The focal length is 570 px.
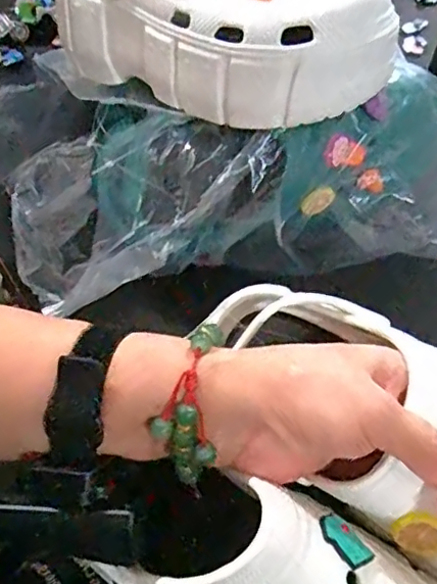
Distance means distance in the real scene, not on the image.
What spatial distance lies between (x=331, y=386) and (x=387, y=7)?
0.218 meters

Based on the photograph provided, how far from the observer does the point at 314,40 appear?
308 millimetres

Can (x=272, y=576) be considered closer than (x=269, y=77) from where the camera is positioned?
Yes

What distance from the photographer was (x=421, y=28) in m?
0.634

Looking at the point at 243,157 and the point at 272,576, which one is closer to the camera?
the point at 272,576

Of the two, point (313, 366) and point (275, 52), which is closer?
point (313, 366)

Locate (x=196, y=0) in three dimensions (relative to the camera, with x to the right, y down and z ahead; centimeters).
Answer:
(-1.3, -17.1, 32.6)

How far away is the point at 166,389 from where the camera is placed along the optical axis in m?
0.265

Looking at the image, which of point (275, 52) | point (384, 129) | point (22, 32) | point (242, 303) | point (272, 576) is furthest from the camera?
point (22, 32)

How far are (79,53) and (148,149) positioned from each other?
11.4 cm

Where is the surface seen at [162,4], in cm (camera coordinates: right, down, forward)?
(-3.4, -17.7, 34.2)

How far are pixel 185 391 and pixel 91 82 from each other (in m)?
0.288

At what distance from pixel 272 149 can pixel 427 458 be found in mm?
195

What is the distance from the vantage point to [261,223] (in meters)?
0.386

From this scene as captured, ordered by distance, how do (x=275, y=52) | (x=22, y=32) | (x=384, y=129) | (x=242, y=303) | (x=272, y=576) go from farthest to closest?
(x=22, y=32) → (x=384, y=129) → (x=242, y=303) → (x=275, y=52) → (x=272, y=576)

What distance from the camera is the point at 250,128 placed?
34.9 centimetres

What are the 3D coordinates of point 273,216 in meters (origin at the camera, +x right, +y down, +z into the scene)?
(0.037, -0.051, 0.386)

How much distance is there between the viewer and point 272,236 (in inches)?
15.58

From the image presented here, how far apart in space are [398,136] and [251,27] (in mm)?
140

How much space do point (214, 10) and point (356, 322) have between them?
19.4cm

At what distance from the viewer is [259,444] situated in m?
0.263

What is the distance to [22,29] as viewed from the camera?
62.1 centimetres

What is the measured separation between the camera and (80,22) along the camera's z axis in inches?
15.50
